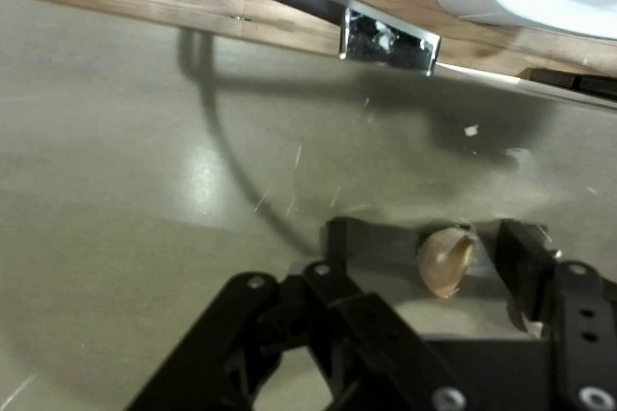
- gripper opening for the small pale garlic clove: 20 mm
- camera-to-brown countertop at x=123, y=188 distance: 167 mm
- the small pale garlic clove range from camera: 161 mm
